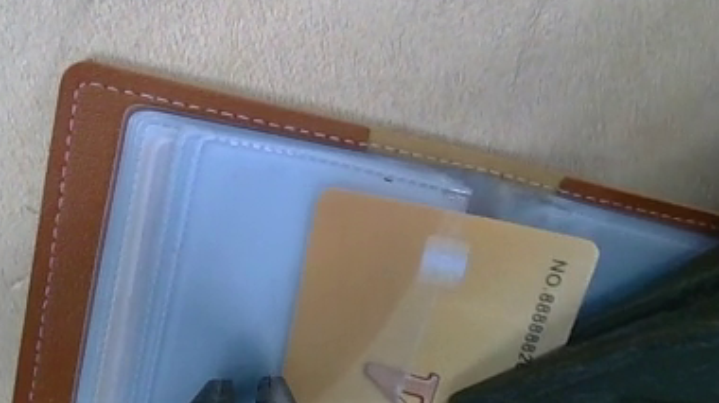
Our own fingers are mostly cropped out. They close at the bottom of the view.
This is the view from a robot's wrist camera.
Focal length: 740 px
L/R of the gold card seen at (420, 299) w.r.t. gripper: Right.
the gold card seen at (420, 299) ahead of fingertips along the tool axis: 0.014 metres.
